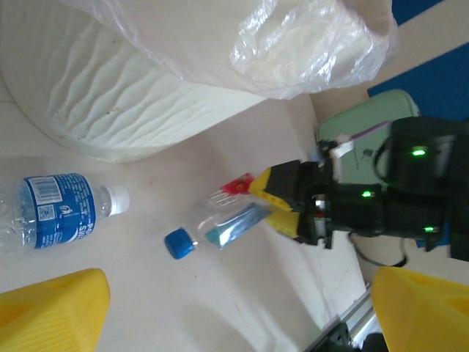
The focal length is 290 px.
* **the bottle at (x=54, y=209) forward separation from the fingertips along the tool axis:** 0.131 meters
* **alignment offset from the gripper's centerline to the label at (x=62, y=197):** 0.149 meters left; 0.050 meters down
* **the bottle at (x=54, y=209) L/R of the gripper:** left
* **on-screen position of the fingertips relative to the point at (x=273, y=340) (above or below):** above
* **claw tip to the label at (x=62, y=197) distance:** 0.210 meters
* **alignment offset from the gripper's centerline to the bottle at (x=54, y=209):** 0.152 meters left; 0.056 meters down
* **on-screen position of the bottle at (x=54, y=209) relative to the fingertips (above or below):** above
